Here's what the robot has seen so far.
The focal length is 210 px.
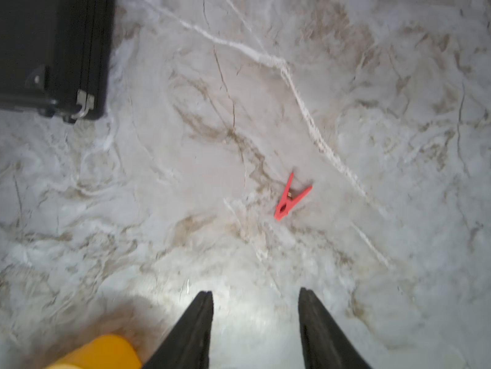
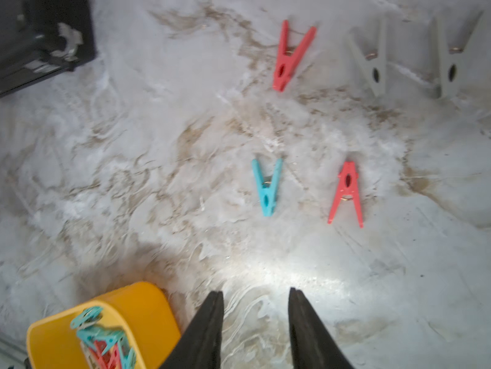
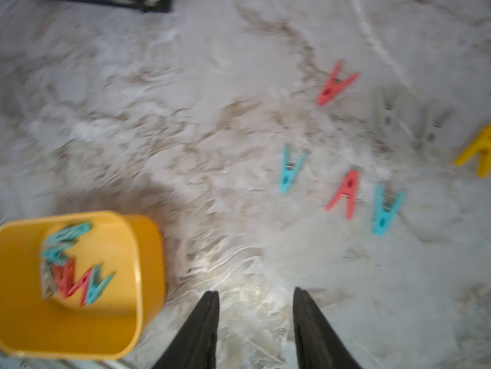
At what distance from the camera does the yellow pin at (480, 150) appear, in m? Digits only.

0.219

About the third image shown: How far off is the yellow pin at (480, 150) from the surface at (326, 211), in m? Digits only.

0.181

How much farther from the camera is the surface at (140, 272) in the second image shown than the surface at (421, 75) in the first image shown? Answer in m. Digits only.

0.086

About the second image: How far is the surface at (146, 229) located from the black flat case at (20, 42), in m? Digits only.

0.249

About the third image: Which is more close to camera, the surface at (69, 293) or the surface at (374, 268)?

surface at (374, 268)

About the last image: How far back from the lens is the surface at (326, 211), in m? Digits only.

0.260

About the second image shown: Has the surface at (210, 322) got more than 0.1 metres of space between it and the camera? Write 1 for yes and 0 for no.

0

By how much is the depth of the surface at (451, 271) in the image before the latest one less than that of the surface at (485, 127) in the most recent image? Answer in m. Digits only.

0.057

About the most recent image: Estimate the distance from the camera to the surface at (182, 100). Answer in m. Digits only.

0.314

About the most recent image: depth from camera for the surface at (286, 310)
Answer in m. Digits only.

0.269

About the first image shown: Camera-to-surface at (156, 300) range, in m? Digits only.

0.287

